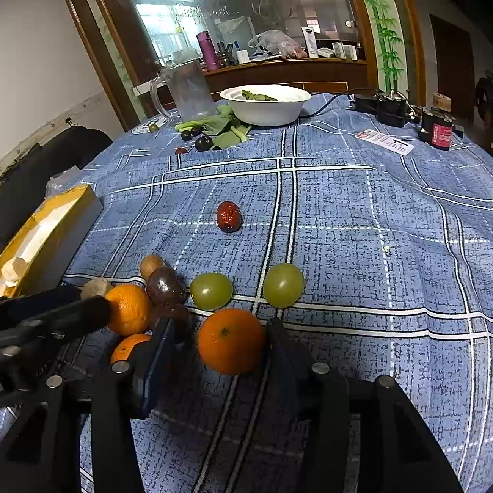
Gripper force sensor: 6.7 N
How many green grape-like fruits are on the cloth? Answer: Two green fruits
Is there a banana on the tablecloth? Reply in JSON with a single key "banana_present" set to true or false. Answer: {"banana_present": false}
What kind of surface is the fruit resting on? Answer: The fruit is resting on a table covered with a blue patterned cloth with white lines.
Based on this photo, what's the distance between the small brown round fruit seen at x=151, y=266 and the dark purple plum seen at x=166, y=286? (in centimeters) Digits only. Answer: 2.7
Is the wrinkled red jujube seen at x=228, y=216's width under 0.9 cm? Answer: nope
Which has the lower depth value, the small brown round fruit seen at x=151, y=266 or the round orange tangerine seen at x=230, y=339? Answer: round orange tangerine
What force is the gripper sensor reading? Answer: The gripper force sensor is reading 6.7 N.
